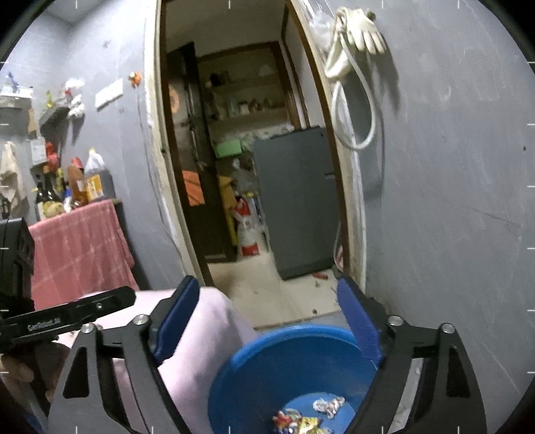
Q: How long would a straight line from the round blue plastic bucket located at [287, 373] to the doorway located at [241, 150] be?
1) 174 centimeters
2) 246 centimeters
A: 1
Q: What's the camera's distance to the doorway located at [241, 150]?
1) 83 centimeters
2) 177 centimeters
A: 2
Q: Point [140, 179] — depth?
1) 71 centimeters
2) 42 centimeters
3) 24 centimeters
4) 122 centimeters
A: 1
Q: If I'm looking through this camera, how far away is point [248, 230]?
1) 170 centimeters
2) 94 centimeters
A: 1
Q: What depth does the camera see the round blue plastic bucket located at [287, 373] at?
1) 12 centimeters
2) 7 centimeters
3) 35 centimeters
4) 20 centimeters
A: 3
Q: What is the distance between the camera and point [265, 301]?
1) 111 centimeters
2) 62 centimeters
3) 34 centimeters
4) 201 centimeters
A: 1
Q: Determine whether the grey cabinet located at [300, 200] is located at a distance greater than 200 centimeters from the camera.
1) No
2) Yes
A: 1
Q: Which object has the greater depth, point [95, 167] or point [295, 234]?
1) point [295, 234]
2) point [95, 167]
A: 1
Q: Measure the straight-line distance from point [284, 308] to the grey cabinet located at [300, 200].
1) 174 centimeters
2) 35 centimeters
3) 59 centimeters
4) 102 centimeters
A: 3
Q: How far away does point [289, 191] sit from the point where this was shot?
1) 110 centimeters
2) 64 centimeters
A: 1
